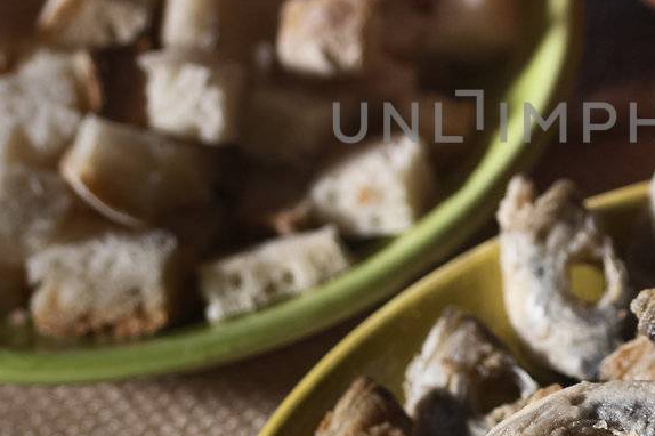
30 millimetres wide hole, the bread cube at (107,285) pass or not
Yep
What would the bread cube at (107,285) measure tip to tip? Write numbers in words.
Twenty-three millimetres
Please tell me the depth of the bread cube at (107,285) as seen from the camera. Write numbers in words.
Four hundred twenty-three millimetres
